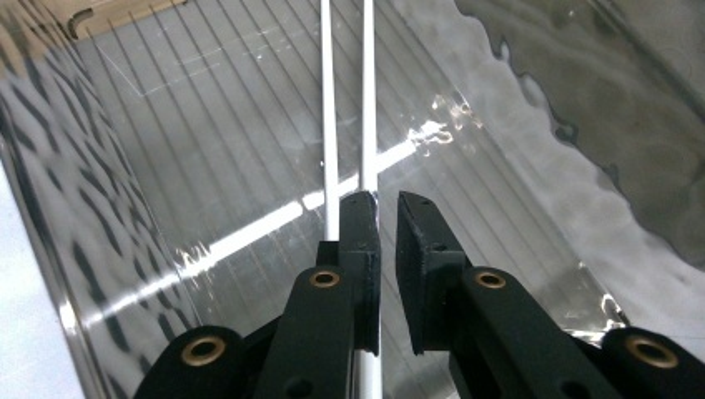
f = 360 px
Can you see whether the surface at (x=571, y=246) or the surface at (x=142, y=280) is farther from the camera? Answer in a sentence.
It's the surface at (x=571, y=246).
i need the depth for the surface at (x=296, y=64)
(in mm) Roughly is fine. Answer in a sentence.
It's roughly 175 mm from the lens.
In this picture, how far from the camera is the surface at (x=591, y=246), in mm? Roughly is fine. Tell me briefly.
Looks like 160 mm.
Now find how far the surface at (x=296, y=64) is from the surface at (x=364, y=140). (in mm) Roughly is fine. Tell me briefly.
Roughly 53 mm.
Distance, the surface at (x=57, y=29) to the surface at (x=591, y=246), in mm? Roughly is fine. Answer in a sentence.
I'd say 258 mm.
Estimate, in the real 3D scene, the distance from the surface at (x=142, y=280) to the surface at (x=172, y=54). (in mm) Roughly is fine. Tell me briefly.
116 mm
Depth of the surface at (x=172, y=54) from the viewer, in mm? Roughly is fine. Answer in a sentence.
I'd say 171 mm.
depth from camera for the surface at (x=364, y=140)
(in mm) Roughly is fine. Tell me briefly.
161 mm or so.
